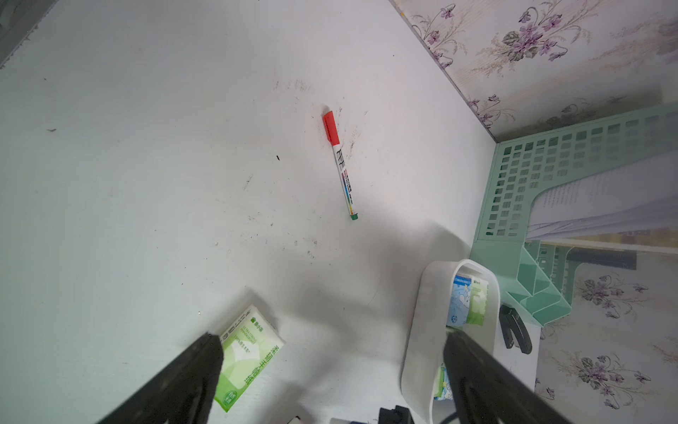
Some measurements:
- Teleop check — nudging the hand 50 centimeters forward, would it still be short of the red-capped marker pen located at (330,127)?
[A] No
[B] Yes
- A
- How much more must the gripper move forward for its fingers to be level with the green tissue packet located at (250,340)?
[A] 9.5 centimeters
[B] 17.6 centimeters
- A
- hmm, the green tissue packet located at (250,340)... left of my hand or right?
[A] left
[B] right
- A
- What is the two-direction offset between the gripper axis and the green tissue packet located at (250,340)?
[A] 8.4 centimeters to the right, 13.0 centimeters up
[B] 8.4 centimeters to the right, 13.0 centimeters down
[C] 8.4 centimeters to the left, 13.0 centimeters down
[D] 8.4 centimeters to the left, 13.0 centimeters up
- C
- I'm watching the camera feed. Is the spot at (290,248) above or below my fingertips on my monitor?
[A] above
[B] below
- A
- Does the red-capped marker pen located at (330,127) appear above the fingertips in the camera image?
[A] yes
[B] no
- A
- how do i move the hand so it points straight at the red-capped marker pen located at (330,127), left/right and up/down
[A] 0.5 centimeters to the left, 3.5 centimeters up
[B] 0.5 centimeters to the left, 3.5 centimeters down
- A
